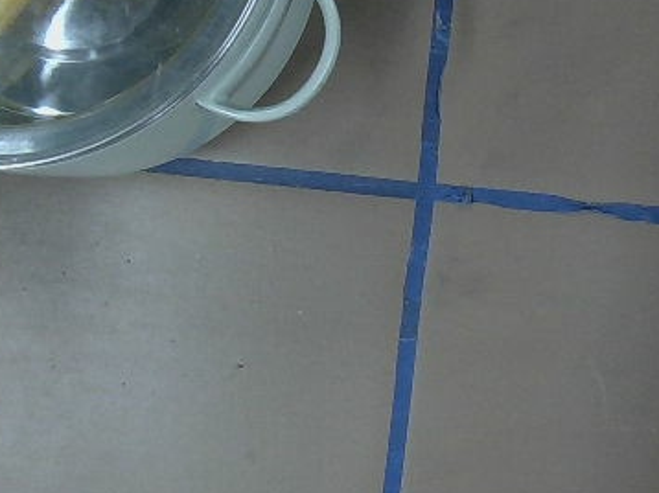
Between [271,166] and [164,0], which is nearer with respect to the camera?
[164,0]

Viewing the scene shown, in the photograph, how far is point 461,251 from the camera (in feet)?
1.561

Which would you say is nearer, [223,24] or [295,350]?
[223,24]

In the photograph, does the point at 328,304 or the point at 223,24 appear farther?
the point at 328,304

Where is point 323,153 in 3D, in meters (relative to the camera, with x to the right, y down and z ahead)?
(-0.003, -0.052, 0.476)

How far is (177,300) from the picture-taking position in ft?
1.613

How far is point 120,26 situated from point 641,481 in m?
0.375

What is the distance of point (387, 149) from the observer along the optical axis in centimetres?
47.3

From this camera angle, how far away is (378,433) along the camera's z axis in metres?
0.490

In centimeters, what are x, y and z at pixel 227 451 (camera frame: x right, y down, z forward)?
(-5.8, 11.8, 49.9)

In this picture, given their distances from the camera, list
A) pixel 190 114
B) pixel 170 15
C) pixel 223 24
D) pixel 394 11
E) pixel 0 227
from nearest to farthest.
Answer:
pixel 223 24, pixel 190 114, pixel 170 15, pixel 394 11, pixel 0 227

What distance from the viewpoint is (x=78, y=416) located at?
504mm

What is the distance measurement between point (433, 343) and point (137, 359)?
0.554ft

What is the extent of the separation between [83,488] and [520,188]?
0.304 m

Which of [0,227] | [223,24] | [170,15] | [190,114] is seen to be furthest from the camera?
[0,227]

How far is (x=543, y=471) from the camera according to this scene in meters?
0.485

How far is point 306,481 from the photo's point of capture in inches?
19.55

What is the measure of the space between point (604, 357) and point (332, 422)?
0.159m

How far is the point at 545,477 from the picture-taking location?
485 millimetres

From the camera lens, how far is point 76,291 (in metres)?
0.496

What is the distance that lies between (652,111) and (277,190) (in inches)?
8.34

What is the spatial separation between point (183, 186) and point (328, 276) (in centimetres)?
9.5

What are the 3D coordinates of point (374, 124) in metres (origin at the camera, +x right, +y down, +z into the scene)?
(0.025, -0.068, 0.472)
